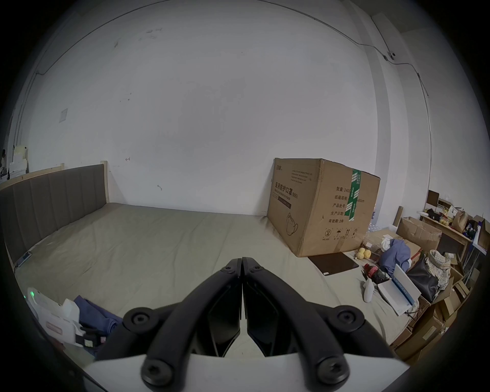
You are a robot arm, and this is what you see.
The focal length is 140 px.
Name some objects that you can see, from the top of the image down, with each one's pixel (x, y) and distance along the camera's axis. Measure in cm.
large cardboard box: [317, 206], 60.5 cm
dark brown flat board: [329, 264], 59.6 cm

